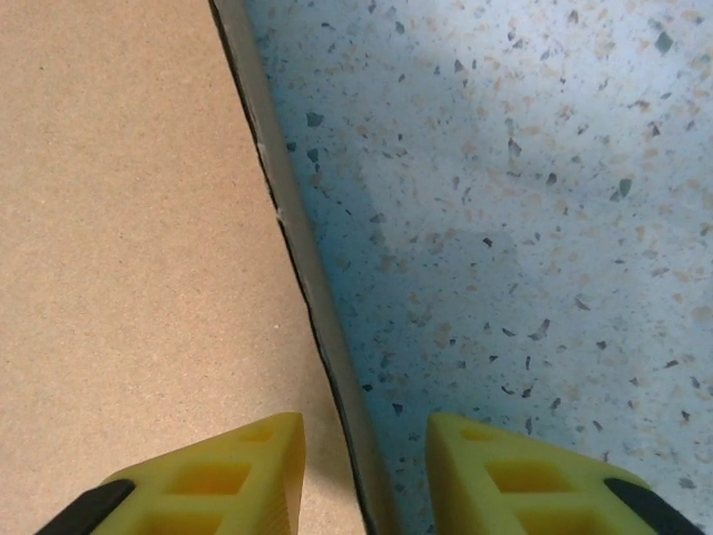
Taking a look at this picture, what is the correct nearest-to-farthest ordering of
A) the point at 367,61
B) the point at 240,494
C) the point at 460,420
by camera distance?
the point at 240,494 < the point at 460,420 < the point at 367,61

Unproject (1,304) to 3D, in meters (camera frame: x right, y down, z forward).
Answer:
(-0.105, 0.010, 0.127)

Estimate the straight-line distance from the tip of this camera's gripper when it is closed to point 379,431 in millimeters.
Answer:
12

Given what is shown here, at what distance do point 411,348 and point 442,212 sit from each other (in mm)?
32

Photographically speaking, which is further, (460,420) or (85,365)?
(85,365)

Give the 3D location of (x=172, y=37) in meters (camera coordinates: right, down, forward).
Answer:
(-0.049, -0.062, 0.114)

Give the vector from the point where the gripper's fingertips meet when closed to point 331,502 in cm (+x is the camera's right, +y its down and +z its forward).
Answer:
(-0.8, 2.2, 1.3)

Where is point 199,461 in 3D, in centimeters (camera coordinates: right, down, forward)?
(-2.6, 3.1, 7.1)

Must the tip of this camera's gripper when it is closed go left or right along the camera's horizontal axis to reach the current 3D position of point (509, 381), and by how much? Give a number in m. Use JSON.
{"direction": "right", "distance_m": 0.033}

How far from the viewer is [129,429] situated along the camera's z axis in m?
0.12

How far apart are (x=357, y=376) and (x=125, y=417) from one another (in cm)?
6.6

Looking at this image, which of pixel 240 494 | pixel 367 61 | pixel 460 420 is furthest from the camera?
pixel 367 61

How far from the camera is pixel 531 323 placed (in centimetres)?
9.7

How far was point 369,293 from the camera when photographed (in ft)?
0.34

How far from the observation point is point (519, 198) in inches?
3.84

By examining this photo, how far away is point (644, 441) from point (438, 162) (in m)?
0.07

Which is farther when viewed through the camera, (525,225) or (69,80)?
(69,80)

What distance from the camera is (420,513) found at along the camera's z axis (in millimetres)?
102

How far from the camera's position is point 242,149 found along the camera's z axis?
11.0 centimetres

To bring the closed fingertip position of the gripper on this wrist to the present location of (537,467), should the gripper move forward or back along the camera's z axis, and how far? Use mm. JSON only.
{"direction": "back", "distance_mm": 23}

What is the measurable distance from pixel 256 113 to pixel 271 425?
7.3 centimetres

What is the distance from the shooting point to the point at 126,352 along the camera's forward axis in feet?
0.39

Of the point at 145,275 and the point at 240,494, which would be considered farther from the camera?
the point at 145,275

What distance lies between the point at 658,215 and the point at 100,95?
0.14 metres

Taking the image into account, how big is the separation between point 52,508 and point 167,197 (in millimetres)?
93

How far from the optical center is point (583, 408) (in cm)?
9.4

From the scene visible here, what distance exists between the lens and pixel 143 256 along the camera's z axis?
11.6cm
